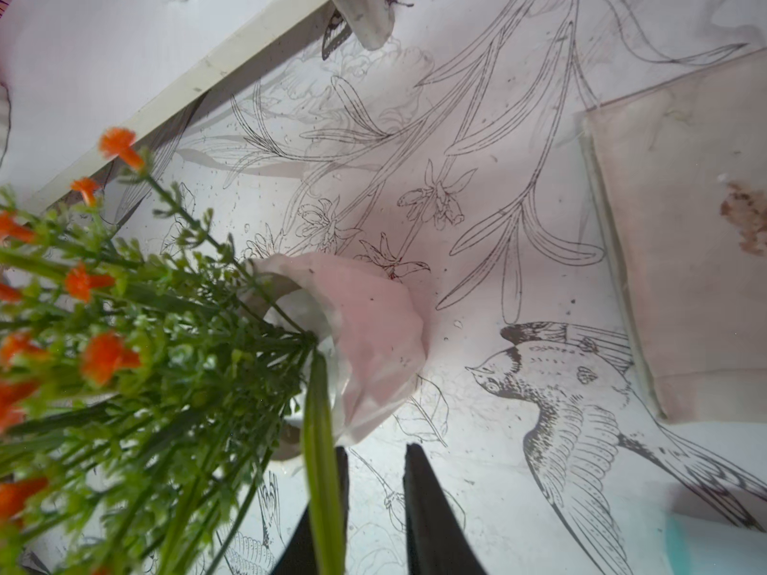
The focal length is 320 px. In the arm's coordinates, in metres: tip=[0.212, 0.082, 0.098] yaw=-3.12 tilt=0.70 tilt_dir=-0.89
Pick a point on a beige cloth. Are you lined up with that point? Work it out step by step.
Beige cloth: at (720, 150)
Going straight down, the gripper lands at: (454, 393)
Error right in the picture ~ 0.108 m
Error up in the picture ~ 0.102 m
Picture right, in the arm's axes = (cos(yaw), sin(yaw)) = (cos(-3.12), sin(-3.12)) = (-1.000, -0.022)
Picture up, in the arm's axes = (-sin(yaw), cos(yaw)) = (0.022, -1.000)
Move = error right * picture right + error up * picture up = 0.108 * (-1.000, -0.022) + 0.102 * (0.022, -1.000) = (-0.106, -0.104) m
Target = tip + move = (0.212, 0.082) + (-0.106, -0.104) = (0.106, -0.022) m
Length of the move = sqrt((-0.106)**2 + (-0.104)**2) = 0.148 m
Lined up (within 0.02 m)? 0.148 >= 0.02, so no
